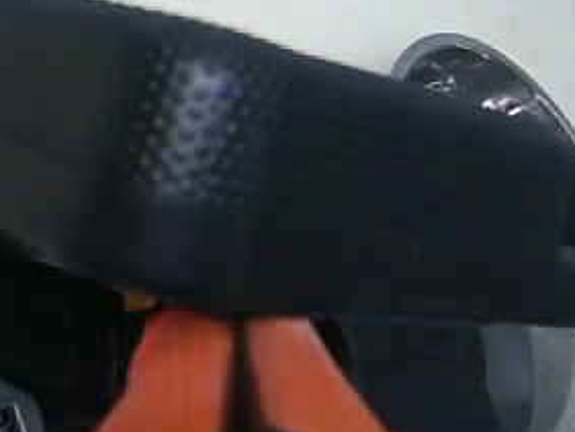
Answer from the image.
How far are the spot at pixel column 15, row 301 and the spot at pixel column 172, row 80 from each other, in cm? Number only.
Answer: 22.0
How far away from the viewer does the spot at pixel column 172, row 80 sit, in cm? Number only.
Answer: 9.3
In this picture, how far from the camera is the spot at pixel column 459, row 60, in cm? Number only.
Answer: 54.7
